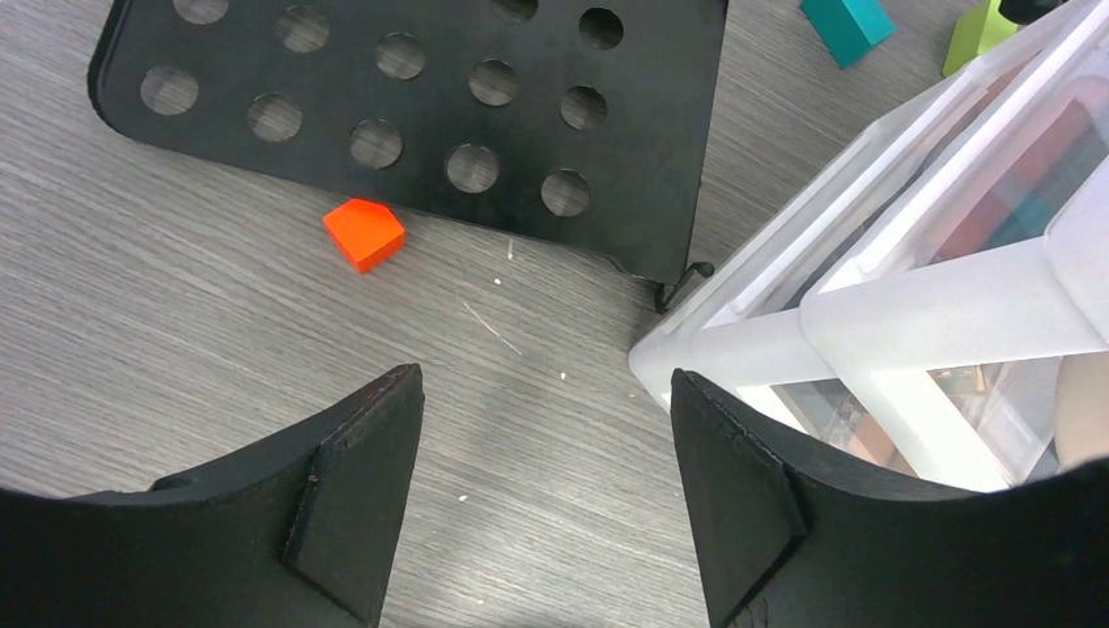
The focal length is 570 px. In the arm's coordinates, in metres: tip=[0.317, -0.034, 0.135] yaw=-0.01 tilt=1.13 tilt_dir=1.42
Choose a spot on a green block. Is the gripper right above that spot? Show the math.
Green block: pixel (984, 29)
Going straight down, the gripper lands at: (478, 414)
Error right in the image ≈ 0.307 m
Error up in the image ≈ 0.242 m
Image right, in the arm's axes = (cos(yaw), sin(yaw)) = (cos(-0.01), sin(-0.01)) = (1.000, -0.010)
Image up, in the arm's axes = (-sin(yaw), cos(yaw)) = (0.010, 1.000)
Move = error right * image right + error up * image up = 0.307 * (1.000, -0.010) + 0.242 * (0.010, 1.000) = (0.309, 0.239) m
New position = tip + move = (0.317, -0.034) + (0.309, 0.239) = (0.626, 0.205) m
Length of the move = sqrt(0.309^2 + 0.239^2) = 0.391 m
Lined up (within 0.02 m)? 0.391 >= 0.02, so no
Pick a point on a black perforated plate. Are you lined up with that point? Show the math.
Black perforated plate: pixel (267, 81)
Going straight down, the gripper lands at: (478, 414)
Error right in the image ≈ -0.099 m
Error up in the image ≈ 0.137 m
Image right, in the arm's axes = (cos(yaw), sin(yaw)) = (cos(-0.01), sin(-0.01)) = (1.000, -0.010)
Image up, in the arm's axes = (-sin(yaw), cos(yaw)) = (0.010, 1.000)
Move = error right * image right + error up * image up = -0.099 * (1.000, -0.010) + 0.137 * (0.010, 1.000) = (-0.098, 0.138) m
New position = tip + move = (0.317, -0.034) + (-0.098, 0.138) = (0.219, 0.104) m
Length of the move = sqrt((-0.098)^2 + 0.138^2) = 0.169 m
Lined up (within 0.02 m)? 0.169 >= 0.02, so no
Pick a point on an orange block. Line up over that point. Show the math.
Orange block: pixel (364, 225)
Going straight down, the gripper lands at: (478, 414)
Error right in the image ≈ -0.055 m
Error up in the image ≈ 0.076 m
Image right, in the arm's axes = (cos(yaw), sin(yaw)) = (cos(-0.01), sin(-0.01)) = (1.000, -0.010)
Image up, in the arm's axes = (-sin(yaw), cos(yaw)) = (0.010, 1.000)
Move = error right * image right + error up * image up = -0.055 * (1.000, -0.010) + 0.076 * (0.010, 1.000) = (-0.054, 0.077) m
New position = tip + move = (0.317, -0.034) + (-0.054, 0.077) = (0.263, 0.043) m
Length of the move = sqrt((-0.054)^2 + 0.077^2) = 0.094 m
Already lined up (within 0.02 m)? 0.094 >= 0.02, so no
